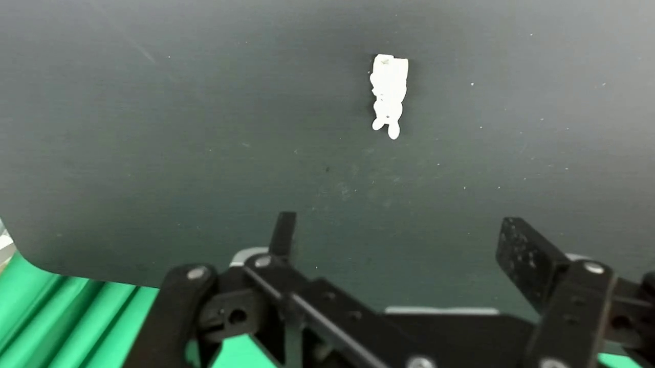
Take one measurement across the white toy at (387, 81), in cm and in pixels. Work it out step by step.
Physical size ≈ 7.9 cm
Edge pixels: (384, 125), (390, 55)
Apparent size = √((390 - 384)² + (125 - 55)²) = 70 px
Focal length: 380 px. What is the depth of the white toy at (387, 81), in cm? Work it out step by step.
Depth = focal length × physical size / apparent size = 380 × 7.9 / 70 = 42.9 cm
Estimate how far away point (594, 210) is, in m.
0.532
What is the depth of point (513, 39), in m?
0.407
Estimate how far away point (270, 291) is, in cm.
10.3
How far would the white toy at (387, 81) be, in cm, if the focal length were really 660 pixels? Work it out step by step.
Depth = focal length × physical size / apparent size = 660 × 7.9 / 70 = 74.5 cm
